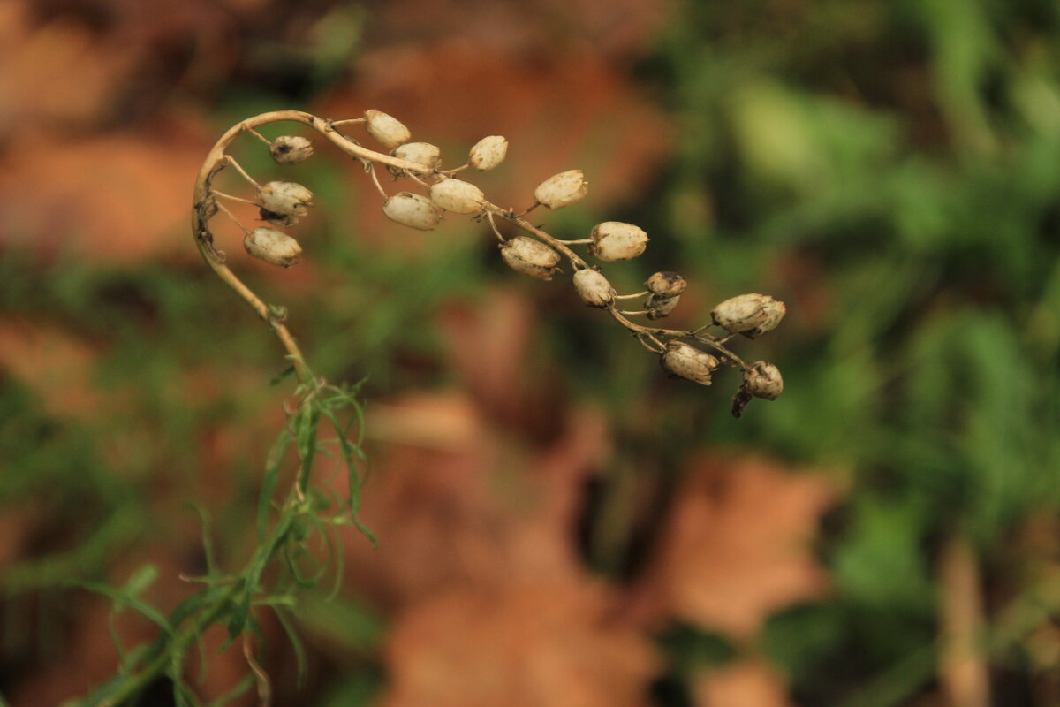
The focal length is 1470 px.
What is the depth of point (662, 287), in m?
0.18
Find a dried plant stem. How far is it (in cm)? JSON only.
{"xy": [420, 178], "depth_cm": 18.2}
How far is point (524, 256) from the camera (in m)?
0.18
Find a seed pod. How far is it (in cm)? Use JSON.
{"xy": [746, 312], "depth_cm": 18.2}
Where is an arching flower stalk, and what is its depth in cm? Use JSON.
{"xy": [514, 250], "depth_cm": 17.8}
